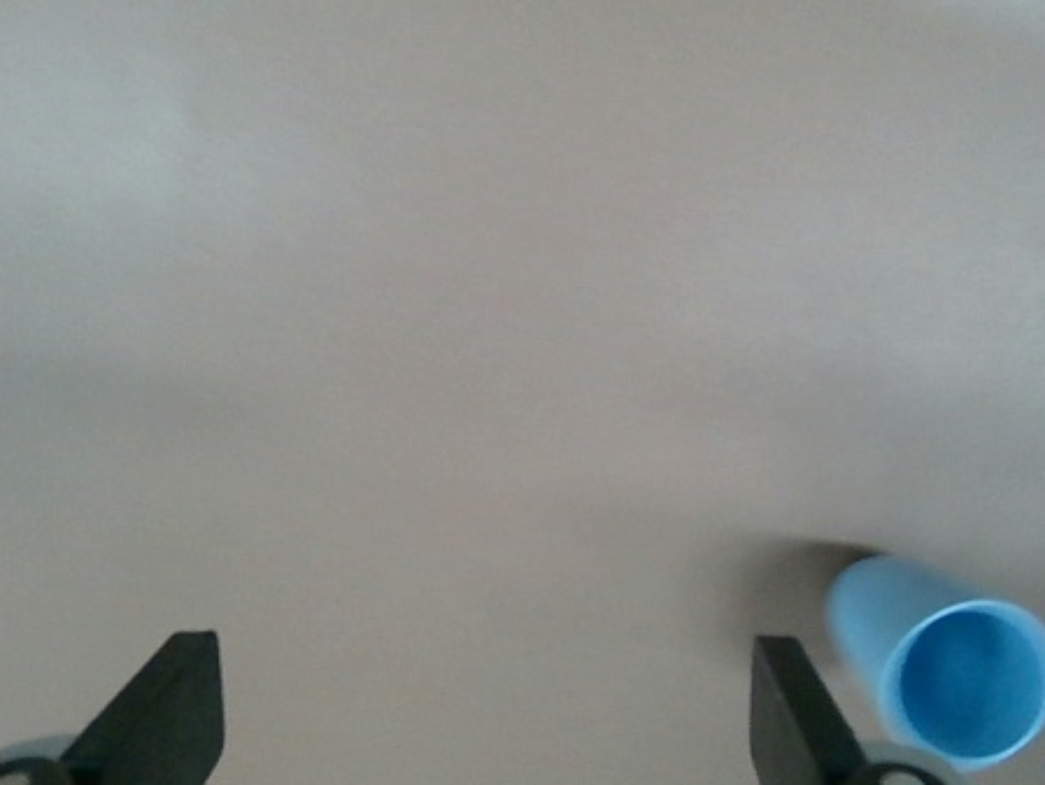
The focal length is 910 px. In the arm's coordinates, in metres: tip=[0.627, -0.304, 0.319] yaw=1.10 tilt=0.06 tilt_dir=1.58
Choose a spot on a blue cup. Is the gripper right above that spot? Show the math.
Blue cup: at (962, 669)
Going straight down, the gripper lands at: (490, 430)
Error right in the picture ≈ 0.235 m
Error up in the picture ≈ -0.120 m
Picture right, in the arm's axes = (cos(yaw), sin(yaw)) = (cos(1.10), sin(1.10)) = (0.454, 0.891)
Picture up, in the arm's axes = (-sin(yaw), cos(yaw)) = (-0.891, 0.454)
Move = error right * picture right + error up * picture up = 0.235 * (0.454, 0.891) + (-0.120) * (-0.891, 0.454) = (0.214, 0.155) m
Goal = tip + move = (0.627, -0.304) + (0.214, 0.155) = (0.841, -0.149) m
Distance to move = sqrt(0.214^2 + 0.155^2) = 0.264 m
Lined up (within 0.02 m)? 0.264 >= 0.02, so no
